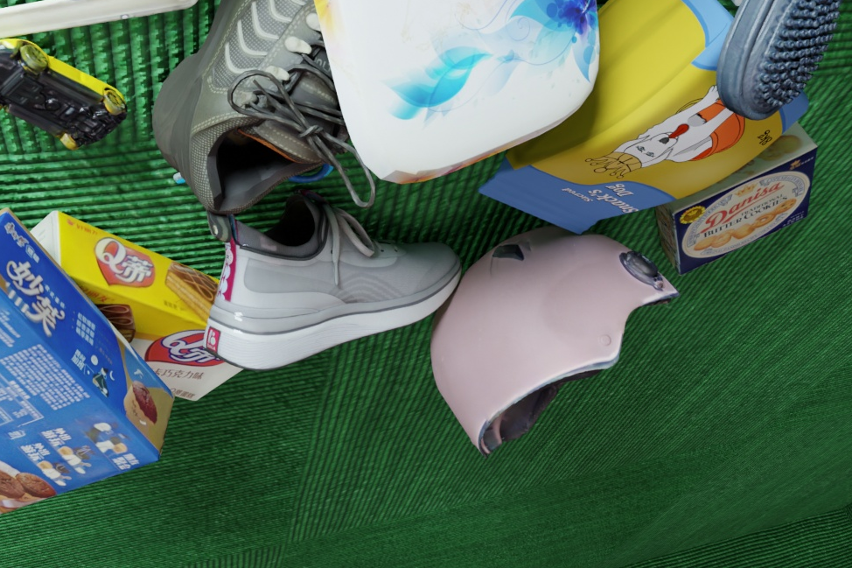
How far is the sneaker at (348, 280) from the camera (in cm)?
68.4
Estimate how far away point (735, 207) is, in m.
0.799
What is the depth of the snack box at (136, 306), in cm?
68.7
